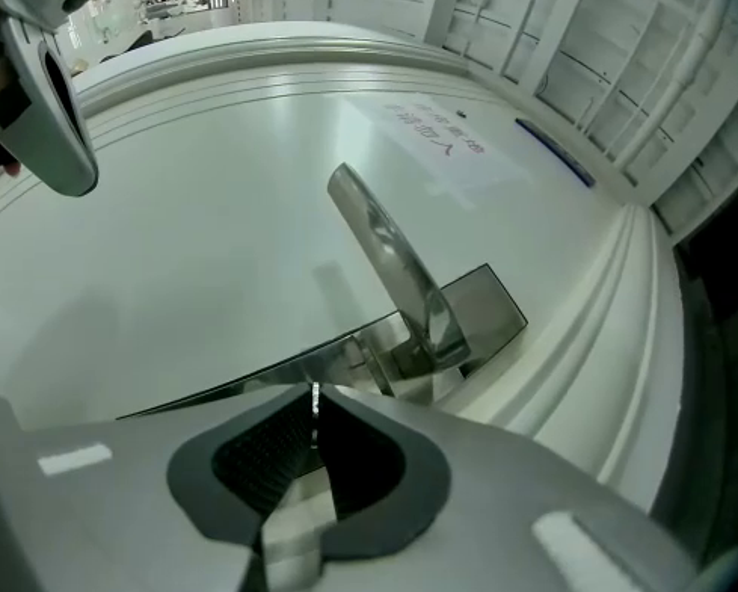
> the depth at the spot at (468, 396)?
It's about 15.4 cm away.
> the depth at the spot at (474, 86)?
It's about 65.6 cm away.
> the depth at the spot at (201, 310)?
It's about 13.7 cm away.
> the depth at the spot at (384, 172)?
It's about 24.8 cm away.
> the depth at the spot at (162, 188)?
It's about 16.9 cm away.
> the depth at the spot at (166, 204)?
It's about 16.3 cm away.
